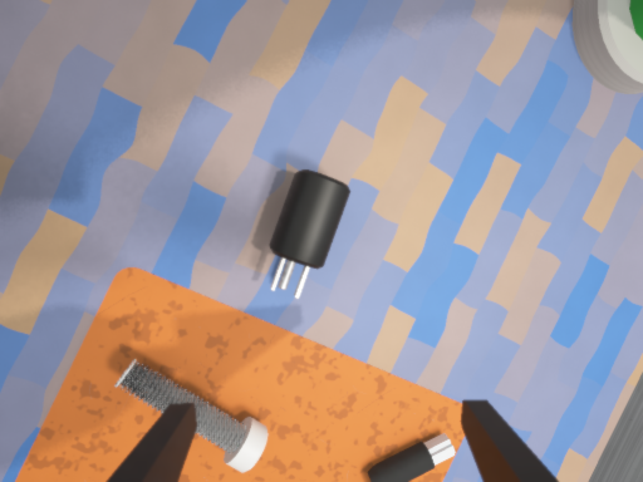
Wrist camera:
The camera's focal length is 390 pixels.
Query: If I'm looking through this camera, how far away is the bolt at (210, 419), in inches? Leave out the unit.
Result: 8
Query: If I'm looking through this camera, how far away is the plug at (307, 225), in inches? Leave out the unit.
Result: 7
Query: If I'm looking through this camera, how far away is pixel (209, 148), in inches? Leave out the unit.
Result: 8
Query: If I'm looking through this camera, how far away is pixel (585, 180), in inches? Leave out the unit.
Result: 10
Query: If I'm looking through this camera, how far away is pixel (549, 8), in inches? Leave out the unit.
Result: 9
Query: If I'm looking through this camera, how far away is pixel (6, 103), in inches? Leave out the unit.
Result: 7
